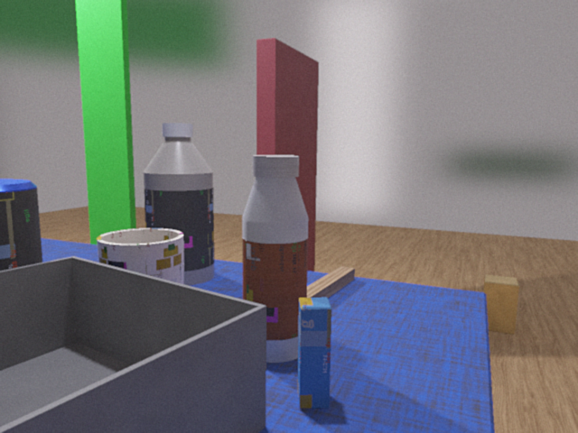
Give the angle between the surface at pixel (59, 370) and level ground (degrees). 0
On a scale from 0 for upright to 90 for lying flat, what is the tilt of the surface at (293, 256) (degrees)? 0
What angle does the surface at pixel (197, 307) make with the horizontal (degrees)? 90
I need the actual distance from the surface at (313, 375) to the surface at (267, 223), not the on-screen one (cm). 9.3
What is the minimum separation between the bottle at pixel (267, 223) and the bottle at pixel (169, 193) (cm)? 14.1
